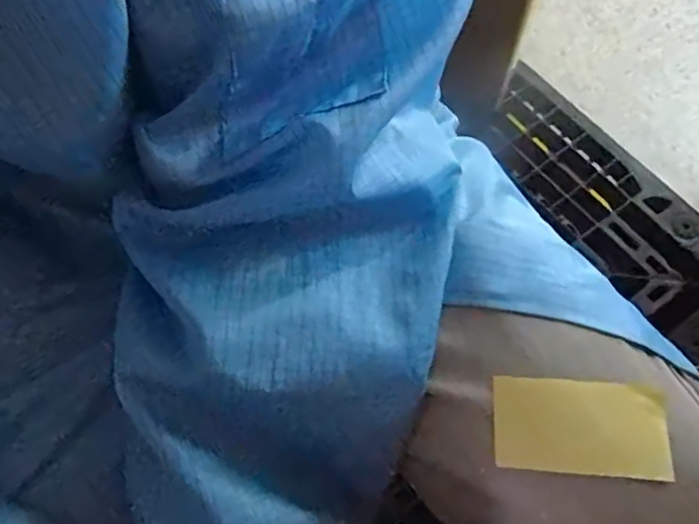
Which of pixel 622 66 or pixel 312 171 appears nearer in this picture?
pixel 312 171

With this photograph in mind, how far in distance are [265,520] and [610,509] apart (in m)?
0.15

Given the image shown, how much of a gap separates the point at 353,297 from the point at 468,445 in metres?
0.08

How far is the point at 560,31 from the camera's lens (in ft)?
3.58

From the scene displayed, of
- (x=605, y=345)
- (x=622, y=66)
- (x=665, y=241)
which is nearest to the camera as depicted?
(x=605, y=345)

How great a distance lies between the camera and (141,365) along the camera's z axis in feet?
0.85

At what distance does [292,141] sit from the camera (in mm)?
248

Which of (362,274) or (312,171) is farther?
(362,274)

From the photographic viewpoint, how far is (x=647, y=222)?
73.9cm

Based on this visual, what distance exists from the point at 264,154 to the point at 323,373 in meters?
0.10

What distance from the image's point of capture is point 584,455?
247 millimetres

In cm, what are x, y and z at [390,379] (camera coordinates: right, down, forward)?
(1.8, 5.3, 26.8)

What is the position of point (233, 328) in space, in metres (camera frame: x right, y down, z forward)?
(-0.051, 0.029, 0.256)

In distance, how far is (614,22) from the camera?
1079 mm

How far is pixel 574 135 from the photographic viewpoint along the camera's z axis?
0.80 metres

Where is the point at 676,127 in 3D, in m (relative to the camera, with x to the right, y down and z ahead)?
(0.530, -0.217, 0.978)

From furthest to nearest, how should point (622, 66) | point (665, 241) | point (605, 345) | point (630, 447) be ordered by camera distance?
point (622, 66) > point (665, 241) > point (605, 345) > point (630, 447)

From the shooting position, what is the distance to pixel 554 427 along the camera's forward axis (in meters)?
0.25

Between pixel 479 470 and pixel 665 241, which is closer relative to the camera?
pixel 479 470

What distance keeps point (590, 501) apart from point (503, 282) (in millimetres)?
101

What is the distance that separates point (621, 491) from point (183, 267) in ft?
0.68

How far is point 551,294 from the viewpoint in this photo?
28.3 centimetres

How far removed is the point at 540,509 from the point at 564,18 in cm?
105.3
